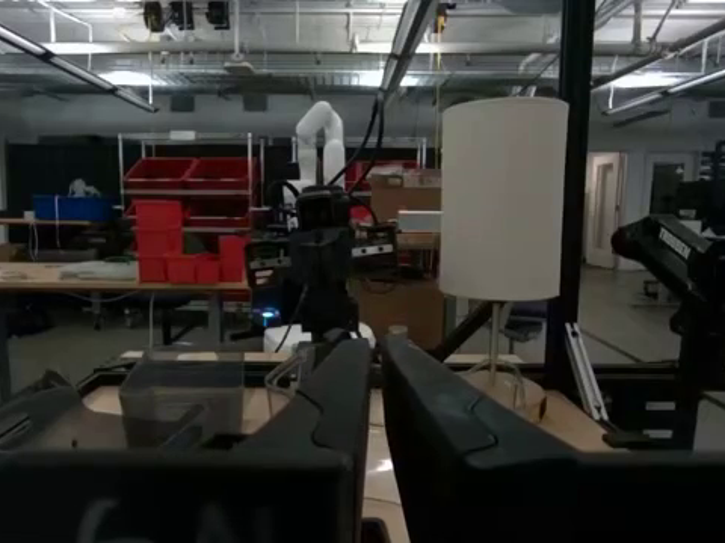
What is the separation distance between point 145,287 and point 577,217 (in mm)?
1848

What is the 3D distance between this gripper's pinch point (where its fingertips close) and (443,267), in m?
0.565

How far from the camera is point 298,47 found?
412.9 cm

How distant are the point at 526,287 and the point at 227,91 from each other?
4.725m

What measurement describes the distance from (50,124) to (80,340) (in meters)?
2.460

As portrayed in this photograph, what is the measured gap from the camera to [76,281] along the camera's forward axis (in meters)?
2.098

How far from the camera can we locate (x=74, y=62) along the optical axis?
4.297 m

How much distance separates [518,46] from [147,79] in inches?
129.25

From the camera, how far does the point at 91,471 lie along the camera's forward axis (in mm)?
33

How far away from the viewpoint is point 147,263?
2154 mm

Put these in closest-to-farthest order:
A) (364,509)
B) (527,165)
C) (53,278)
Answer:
(364,509), (527,165), (53,278)

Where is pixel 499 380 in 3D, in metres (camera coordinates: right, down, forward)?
(0.195, 0.157, 0.709)

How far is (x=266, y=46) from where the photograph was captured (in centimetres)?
412.6

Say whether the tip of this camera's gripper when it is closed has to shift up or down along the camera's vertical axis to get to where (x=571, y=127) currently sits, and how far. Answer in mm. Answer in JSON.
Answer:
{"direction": "up", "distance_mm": 216}

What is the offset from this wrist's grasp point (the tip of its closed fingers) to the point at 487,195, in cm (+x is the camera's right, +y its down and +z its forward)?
(14.6, -11.3, 49.5)

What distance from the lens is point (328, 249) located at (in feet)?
1.772

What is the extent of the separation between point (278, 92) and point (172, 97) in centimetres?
103.5

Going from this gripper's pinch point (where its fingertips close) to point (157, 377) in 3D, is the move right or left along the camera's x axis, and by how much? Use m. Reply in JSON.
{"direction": "left", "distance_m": 0.322}

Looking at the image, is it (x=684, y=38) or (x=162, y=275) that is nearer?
(x=162, y=275)

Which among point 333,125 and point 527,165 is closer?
point 527,165

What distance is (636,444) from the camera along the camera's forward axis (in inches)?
23.52

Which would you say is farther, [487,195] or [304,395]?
[487,195]

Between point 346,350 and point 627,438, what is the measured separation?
636 millimetres

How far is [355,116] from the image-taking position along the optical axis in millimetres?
4752

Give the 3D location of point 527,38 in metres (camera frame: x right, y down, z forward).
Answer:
(1.335, -1.890, 4.021)

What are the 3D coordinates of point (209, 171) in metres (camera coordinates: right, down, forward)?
(-1.179, -0.771, 3.706)

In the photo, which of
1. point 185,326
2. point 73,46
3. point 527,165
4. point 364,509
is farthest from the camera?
point 73,46
